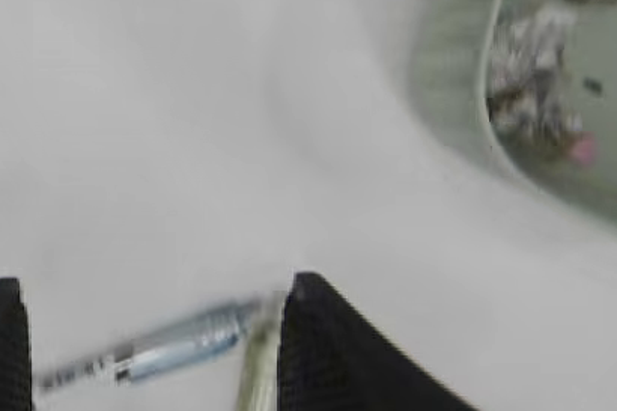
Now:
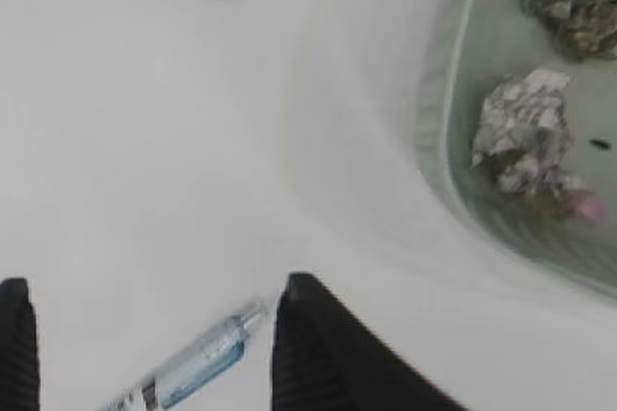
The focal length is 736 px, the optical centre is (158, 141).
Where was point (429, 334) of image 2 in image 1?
[413, 284]
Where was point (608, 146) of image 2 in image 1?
[600, 89]
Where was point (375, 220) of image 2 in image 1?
[363, 164]
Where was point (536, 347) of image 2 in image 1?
[518, 297]
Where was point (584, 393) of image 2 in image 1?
[563, 343]
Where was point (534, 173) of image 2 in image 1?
[533, 114]
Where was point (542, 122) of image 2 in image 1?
[540, 62]
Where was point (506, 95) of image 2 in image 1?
[513, 32]
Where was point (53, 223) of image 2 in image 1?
[10, 162]
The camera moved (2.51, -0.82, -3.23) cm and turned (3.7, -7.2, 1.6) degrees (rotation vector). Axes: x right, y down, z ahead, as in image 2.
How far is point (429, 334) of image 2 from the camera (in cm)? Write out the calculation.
Same point in image 1: (413, 284)
Lens distortion: small
Without the rotation = (413, 284) rotated by (-3.7, 7.2, -1.6) degrees = (532, 334)
Shift in x = 532 - 429 = 103 px
Pixels from centre = 532 - 158 = 374 px
Depth = (focal length * move right - pixels from centre * move ahead) / shift = (736 * 2.51 - 374 * (-3.23)) / 103 = (1847.36 - (-1208.02)) / 103 = 3055.38 / 103 = 29.7 cm
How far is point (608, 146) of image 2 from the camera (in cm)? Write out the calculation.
Same point in image 1: (600, 89)
Lens distortion: small
Without the rotation = (600, 89) rotated by (-3.7, 7.2, -1.6) degrees = (734, 119)
Shift in x = 734 - 608 = 126 px
Pixels from centre = 734 - 158 = 576 px
Depth = (focal length * move right - pixels from centre * move ahead) / shift = (736 * 2.51 - 576 * (-3.23)) / 126 = (1847.36 - (-1860.48)) / 126 = 3707.84 / 126 = 29.4 cm
